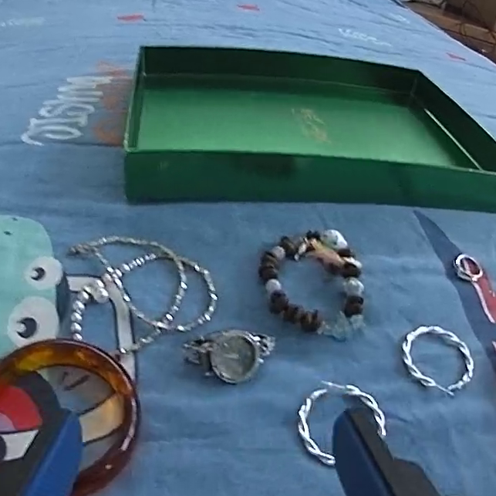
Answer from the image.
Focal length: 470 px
Give your best guess for how wide the watch is. 25 mm.
The watch or the green tray: which one is nearer the camera? The watch.
I'd like the real length of the watch, please. 36 mm.
